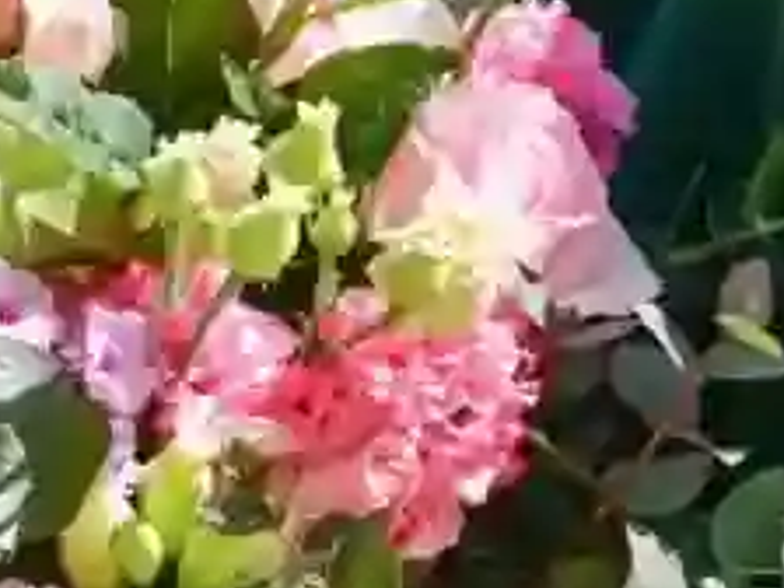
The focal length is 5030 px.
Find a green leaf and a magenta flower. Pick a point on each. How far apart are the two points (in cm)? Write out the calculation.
Green leaf: at (180, 5), depth ≈ 126.0 cm
Magenta flower: at (404, 421), depth ≈ 123.5 cm
Offset across the image ≈ 11.7 cm
Depth offset = 126.0 - 123.5 = 2.5 cm
Distance = √(offset across the image² + depth offset²) = √(11.7² + 2.5²) = 12.0 cm
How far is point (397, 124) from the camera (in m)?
1.27
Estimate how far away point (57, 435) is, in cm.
119.8
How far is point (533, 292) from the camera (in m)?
1.27
